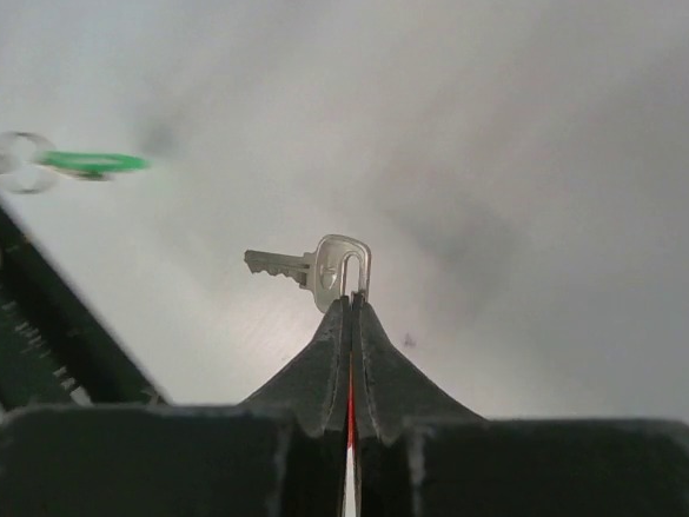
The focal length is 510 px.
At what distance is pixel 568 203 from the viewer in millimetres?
190

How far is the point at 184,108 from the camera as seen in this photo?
0.799 ft

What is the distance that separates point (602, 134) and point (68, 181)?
0.252 m

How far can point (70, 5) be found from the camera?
0.266 metres

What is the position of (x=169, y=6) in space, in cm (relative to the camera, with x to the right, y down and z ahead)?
(-8.5, -12.3, 24.7)

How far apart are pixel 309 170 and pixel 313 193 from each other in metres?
0.011

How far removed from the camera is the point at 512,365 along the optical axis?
197 millimetres

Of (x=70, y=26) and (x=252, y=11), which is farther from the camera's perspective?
(x=70, y=26)

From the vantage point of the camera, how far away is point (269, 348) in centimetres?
23.0

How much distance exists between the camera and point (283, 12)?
228 mm

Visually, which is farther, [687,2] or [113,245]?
[113,245]

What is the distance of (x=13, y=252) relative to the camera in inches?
10.94

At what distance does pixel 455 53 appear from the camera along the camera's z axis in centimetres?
20.4

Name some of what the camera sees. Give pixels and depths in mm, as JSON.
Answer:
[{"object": "green key", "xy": [91, 159], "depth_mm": 253}]

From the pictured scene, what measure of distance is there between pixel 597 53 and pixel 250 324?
181mm

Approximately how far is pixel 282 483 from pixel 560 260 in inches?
7.15

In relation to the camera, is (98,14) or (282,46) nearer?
(282,46)

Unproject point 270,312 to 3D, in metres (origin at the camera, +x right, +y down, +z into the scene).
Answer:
(-0.033, 0.024, 0.229)
